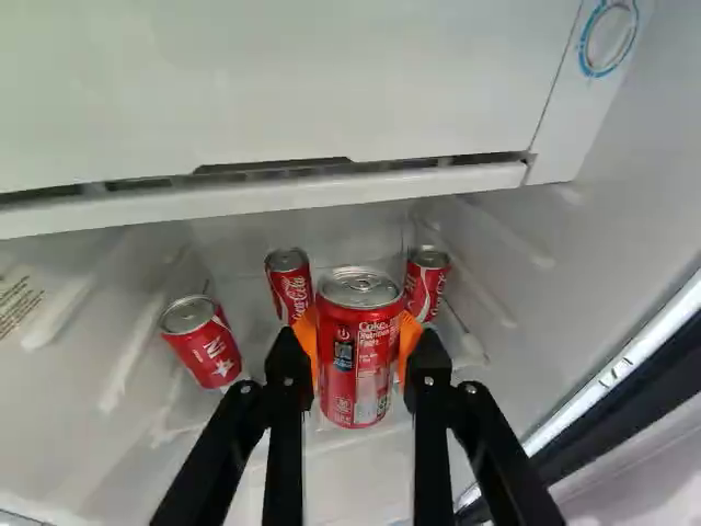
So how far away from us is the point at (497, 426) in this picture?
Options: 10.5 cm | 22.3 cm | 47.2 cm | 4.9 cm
10.5 cm
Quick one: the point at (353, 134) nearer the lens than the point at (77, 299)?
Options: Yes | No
Yes
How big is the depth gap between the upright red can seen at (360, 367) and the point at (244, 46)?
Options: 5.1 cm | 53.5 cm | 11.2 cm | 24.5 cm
5.1 cm
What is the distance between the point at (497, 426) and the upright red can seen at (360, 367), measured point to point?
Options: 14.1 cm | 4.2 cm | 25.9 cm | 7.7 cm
7.7 cm
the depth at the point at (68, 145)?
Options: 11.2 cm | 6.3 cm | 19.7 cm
11.2 cm
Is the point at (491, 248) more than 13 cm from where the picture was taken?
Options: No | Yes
Yes
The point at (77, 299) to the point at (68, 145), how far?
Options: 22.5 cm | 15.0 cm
15.0 cm
